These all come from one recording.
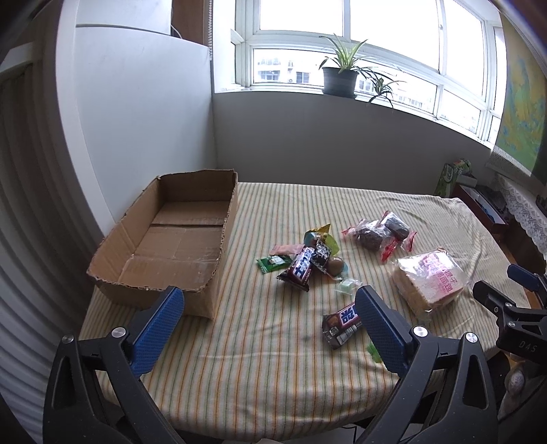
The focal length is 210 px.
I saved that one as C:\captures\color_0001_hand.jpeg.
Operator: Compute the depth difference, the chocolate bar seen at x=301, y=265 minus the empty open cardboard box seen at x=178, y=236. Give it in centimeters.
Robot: -6.1 cm
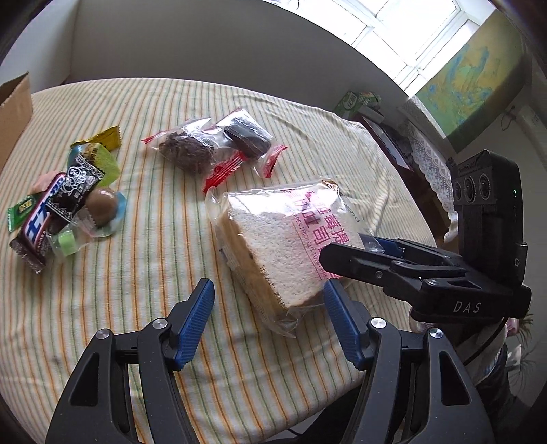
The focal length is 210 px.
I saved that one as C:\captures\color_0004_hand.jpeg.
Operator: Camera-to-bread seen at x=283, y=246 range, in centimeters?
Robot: 12.6 cm
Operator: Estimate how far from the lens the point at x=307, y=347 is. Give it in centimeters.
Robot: 13.4 cm
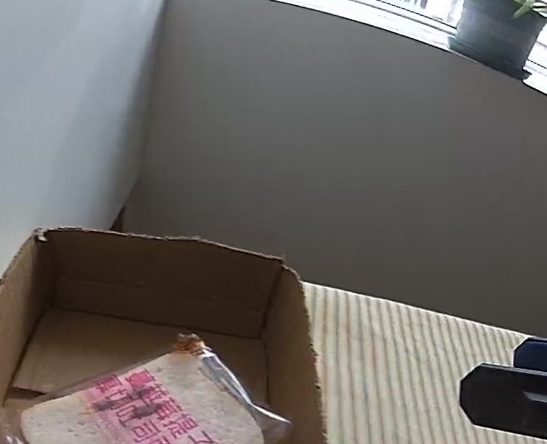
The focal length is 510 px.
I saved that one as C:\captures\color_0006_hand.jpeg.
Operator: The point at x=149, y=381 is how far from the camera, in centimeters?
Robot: 23.7 cm
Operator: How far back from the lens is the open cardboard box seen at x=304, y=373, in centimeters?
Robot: 24.6 cm
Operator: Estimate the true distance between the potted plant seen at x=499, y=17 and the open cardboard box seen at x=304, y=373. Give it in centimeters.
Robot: 67.8 cm
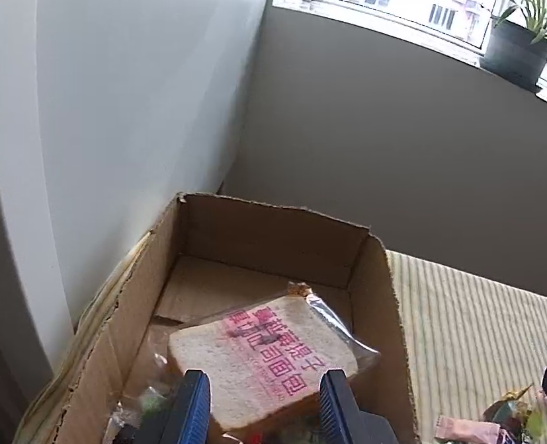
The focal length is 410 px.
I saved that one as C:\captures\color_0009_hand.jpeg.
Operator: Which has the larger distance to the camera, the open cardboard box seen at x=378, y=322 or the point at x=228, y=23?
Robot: the point at x=228, y=23
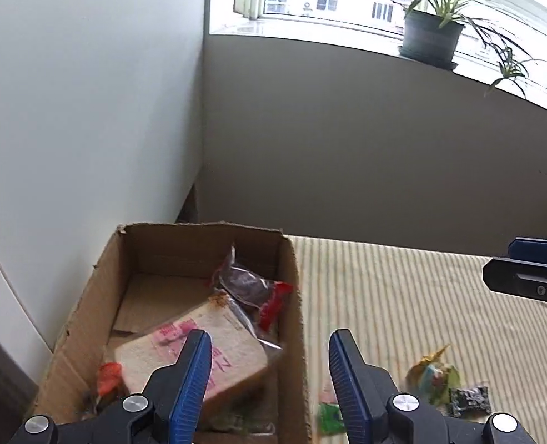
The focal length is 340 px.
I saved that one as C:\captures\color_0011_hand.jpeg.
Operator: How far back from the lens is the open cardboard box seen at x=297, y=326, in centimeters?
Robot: 23.9 cm
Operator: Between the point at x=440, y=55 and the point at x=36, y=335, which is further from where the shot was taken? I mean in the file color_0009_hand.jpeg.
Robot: the point at x=440, y=55
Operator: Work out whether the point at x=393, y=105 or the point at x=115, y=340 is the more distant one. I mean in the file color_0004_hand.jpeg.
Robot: the point at x=393, y=105
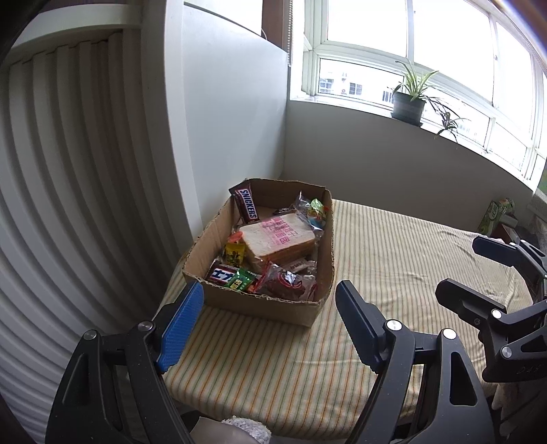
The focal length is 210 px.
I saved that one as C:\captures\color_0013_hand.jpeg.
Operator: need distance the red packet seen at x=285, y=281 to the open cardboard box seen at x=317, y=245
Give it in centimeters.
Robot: 10.4 cm
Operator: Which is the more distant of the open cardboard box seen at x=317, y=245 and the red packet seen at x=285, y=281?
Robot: the open cardboard box
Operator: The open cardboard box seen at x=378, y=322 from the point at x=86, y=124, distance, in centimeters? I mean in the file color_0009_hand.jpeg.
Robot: 22.7 cm
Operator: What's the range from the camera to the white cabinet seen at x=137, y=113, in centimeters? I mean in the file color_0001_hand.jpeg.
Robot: 30.1 cm
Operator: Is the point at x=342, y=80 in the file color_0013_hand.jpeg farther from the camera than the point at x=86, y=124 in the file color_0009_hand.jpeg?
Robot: yep
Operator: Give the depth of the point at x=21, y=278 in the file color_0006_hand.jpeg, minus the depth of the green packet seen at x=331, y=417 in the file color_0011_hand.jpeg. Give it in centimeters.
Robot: 3.6 cm
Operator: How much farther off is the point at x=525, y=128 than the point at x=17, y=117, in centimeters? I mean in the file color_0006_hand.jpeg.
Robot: 44.2 cm
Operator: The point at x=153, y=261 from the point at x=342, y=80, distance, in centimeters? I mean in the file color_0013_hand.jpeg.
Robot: 153.9 cm
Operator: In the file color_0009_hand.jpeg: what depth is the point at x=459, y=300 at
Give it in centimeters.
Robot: 37.2 cm
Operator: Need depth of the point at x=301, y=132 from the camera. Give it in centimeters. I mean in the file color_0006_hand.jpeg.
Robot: 77.4 cm
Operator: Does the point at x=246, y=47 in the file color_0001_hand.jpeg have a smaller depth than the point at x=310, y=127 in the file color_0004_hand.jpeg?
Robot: nope
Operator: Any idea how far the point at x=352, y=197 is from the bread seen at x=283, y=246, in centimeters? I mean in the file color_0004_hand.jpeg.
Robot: 16.9 cm
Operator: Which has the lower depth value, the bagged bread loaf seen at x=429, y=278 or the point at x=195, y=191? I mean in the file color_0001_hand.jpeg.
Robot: the bagged bread loaf seen at x=429, y=278
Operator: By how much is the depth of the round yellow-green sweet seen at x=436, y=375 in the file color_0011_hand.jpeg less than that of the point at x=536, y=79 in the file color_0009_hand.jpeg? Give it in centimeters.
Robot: 41.7 cm
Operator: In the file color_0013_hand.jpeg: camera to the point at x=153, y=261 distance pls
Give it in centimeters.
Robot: 39.5 cm
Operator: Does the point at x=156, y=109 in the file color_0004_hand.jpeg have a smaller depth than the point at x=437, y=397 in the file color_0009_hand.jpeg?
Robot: yep
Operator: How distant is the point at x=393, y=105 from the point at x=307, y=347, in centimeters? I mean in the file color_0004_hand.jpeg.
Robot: 121.3 cm
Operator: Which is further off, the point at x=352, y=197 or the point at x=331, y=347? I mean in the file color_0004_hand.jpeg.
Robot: the point at x=352, y=197
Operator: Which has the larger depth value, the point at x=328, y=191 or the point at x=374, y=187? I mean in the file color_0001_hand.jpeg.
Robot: the point at x=374, y=187
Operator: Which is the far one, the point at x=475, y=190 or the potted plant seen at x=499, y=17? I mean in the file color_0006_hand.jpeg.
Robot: the point at x=475, y=190
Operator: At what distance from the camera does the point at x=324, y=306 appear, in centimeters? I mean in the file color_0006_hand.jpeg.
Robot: 39.0 cm
